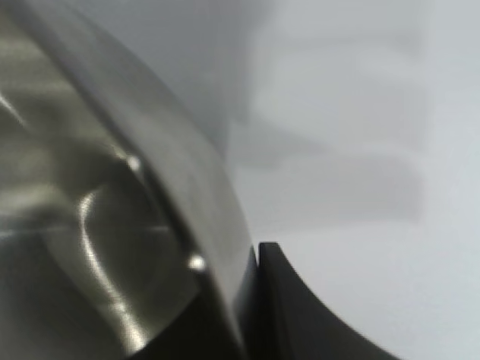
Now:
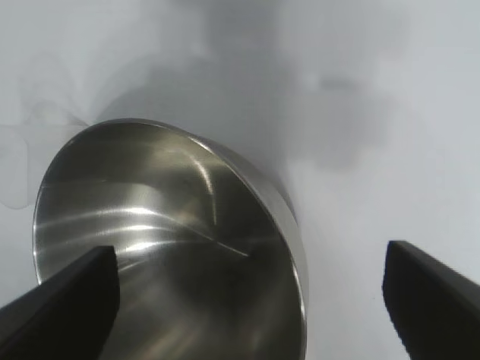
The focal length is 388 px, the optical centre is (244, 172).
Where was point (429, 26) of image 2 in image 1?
out of view
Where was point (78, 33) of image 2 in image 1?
out of view
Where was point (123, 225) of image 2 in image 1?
out of view
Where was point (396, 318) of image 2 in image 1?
on the gripper
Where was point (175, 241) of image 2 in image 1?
out of view
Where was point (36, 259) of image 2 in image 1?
out of view
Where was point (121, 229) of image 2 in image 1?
out of view
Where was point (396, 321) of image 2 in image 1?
on the gripper
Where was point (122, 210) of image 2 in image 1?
out of view
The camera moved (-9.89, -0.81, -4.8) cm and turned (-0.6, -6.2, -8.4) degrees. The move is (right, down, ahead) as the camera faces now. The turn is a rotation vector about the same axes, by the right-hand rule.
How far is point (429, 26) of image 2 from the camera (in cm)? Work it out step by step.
Match in image 1: out of view, so can't triangulate
Estimated depth ~ 24.9 cm
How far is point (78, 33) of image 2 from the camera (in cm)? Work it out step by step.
Match in image 1: out of view, so can't triangulate
Estimated depth ~ 36.5 cm
